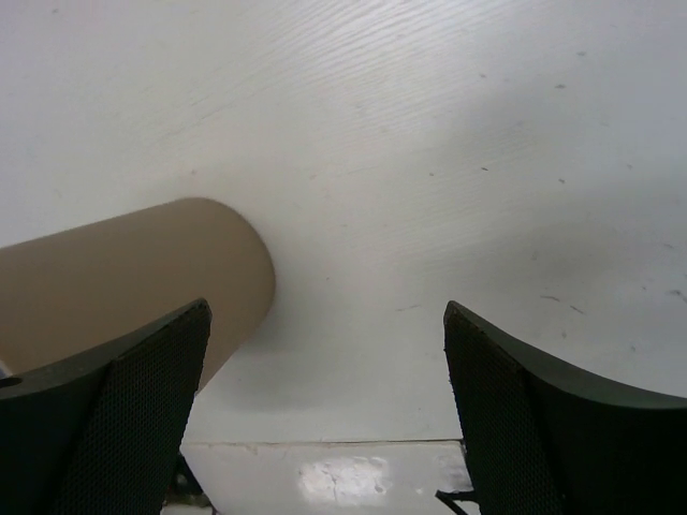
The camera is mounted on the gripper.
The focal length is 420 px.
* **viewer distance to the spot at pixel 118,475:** 9.0 cm
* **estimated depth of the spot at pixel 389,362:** 42.5 cm
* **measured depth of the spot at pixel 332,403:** 47.4 cm
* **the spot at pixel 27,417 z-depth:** 6.4 cm
